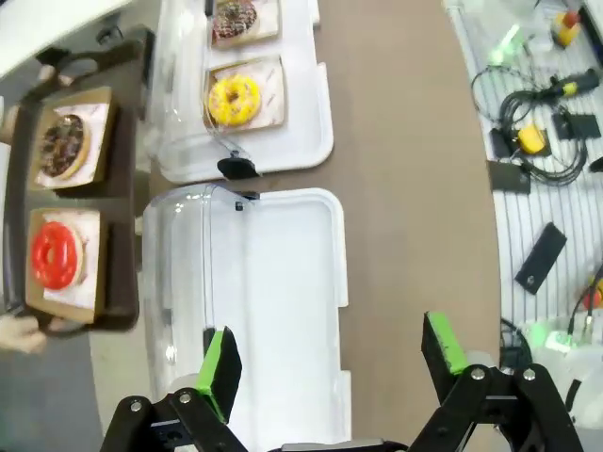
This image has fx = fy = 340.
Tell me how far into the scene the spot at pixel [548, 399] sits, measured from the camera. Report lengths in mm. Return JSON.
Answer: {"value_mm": 70}
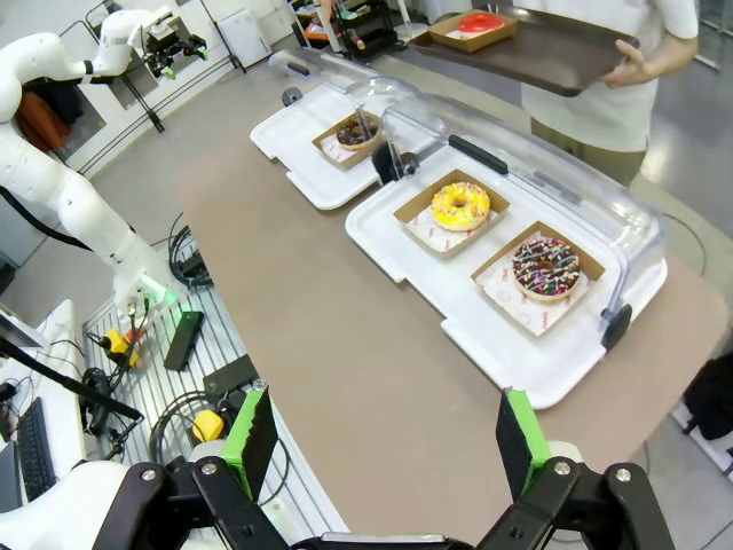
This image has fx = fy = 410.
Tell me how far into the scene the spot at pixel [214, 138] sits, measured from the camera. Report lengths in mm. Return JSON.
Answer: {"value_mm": 2934}
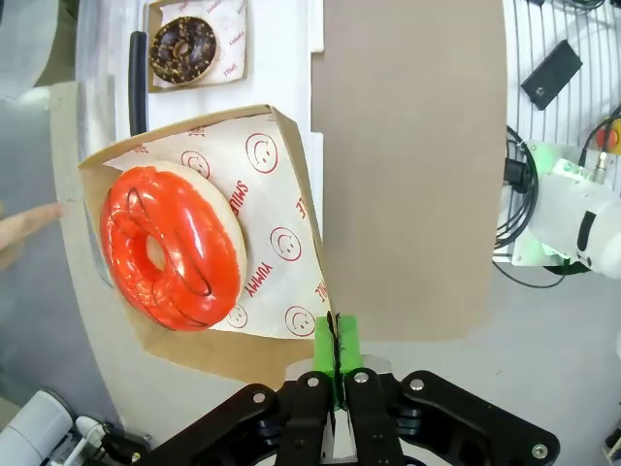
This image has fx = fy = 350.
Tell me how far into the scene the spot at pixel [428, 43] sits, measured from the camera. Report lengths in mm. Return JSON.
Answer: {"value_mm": 381}
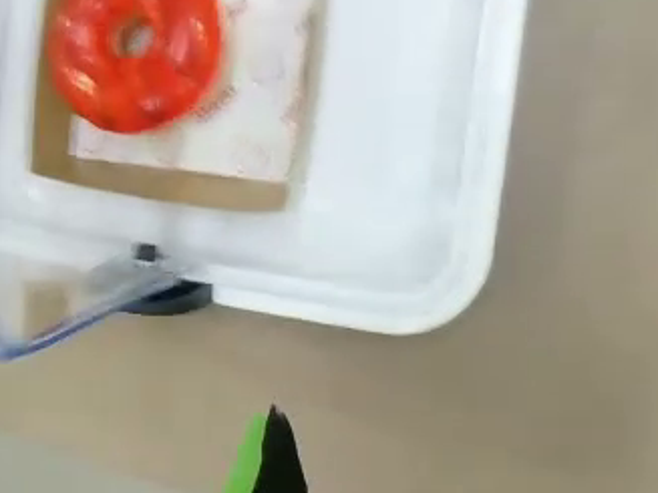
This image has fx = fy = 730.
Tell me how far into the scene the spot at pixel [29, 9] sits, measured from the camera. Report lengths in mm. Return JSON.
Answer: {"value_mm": 371}
